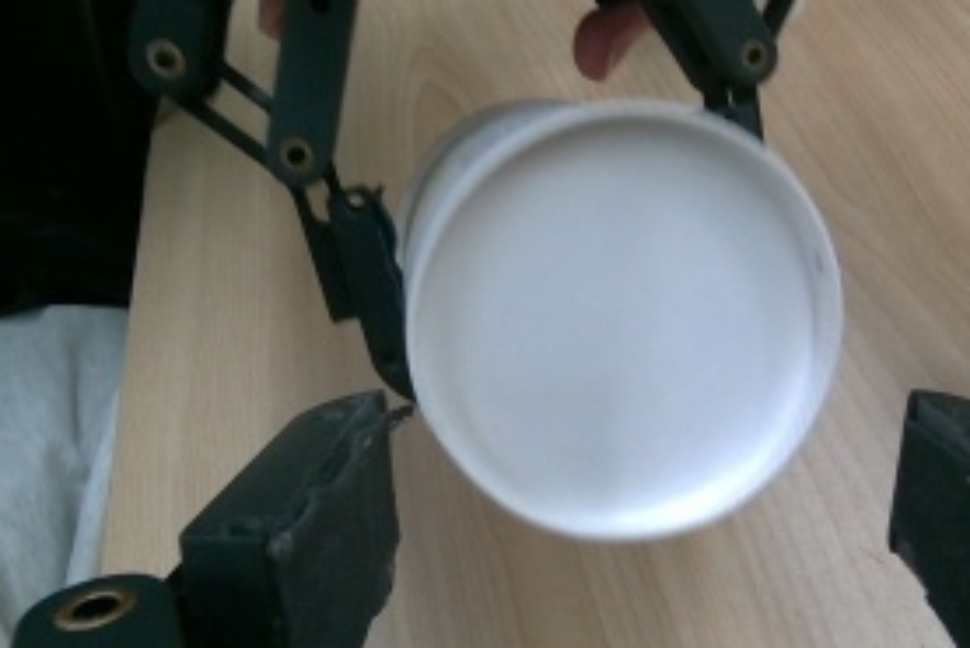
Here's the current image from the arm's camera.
(1) Do you know how wide the white paper cup is in centimeters? Reply in plain English.
Solution: Edge to edge, the white paper cup spans 6.5cm.
(2) How far into the scene is the white paper cup, counting from the camera in centimeters? Reply in plain English.
Solution: The camera is separated from the white paper cup by 11.5cm.
